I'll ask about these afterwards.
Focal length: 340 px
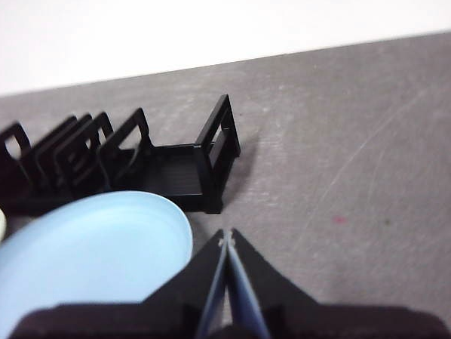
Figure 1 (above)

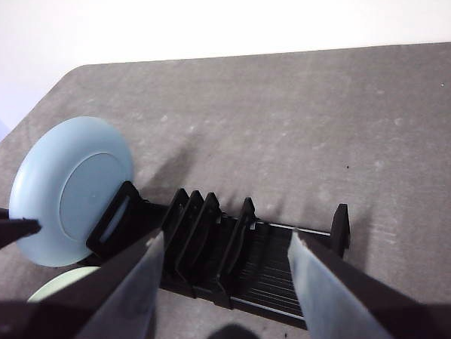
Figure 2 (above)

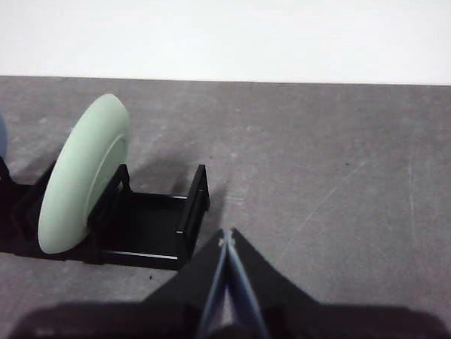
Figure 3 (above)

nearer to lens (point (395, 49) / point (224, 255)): point (224, 255)
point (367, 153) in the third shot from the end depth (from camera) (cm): 36.6
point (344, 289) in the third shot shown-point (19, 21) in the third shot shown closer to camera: point (344, 289) in the third shot shown
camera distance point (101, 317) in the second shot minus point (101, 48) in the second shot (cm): -80.8
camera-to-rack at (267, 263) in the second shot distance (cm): 41.5
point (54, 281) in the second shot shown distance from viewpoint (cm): 47.6
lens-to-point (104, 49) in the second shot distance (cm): 88.9
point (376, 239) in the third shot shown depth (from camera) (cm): 43.3
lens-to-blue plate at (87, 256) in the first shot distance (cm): 32.9
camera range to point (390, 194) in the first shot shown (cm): 30.7
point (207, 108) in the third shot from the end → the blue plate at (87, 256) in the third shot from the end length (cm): 32.4
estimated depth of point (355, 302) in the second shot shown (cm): 8.0
